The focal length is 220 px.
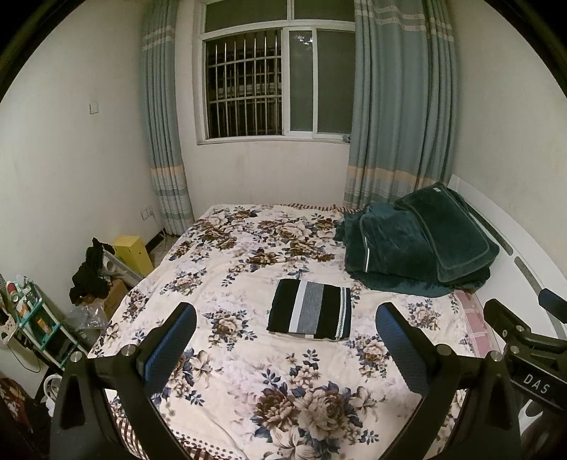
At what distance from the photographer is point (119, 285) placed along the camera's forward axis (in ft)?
3.993

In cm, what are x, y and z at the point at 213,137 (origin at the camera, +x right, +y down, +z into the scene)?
(-67.6, -95.1, 181.7)

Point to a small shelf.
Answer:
(31, 318)

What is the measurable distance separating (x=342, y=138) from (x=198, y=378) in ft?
5.676

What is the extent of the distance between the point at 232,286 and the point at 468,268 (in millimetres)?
1124

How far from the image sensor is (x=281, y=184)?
1752 millimetres

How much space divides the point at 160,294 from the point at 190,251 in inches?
13.64

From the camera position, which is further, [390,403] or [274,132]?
[274,132]

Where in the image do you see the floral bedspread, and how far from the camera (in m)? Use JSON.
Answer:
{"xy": [248, 381], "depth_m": 0.575}

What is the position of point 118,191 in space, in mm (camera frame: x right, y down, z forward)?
(-1469, -398, 1452)

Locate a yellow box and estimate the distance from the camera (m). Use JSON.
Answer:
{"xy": [133, 253], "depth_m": 1.401}

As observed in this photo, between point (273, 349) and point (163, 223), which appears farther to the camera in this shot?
point (163, 223)

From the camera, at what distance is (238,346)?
0.687m

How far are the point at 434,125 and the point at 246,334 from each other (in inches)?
69.88

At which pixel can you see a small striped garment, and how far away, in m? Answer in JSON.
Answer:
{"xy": [310, 311], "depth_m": 0.765}

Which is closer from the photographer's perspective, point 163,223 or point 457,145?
point 457,145

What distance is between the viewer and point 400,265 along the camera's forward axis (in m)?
0.883

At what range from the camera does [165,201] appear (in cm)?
190.7

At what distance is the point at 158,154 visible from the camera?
1.643m

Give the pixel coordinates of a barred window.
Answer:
(276, 81)

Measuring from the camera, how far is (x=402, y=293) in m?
0.871

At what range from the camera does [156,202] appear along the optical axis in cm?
196.2
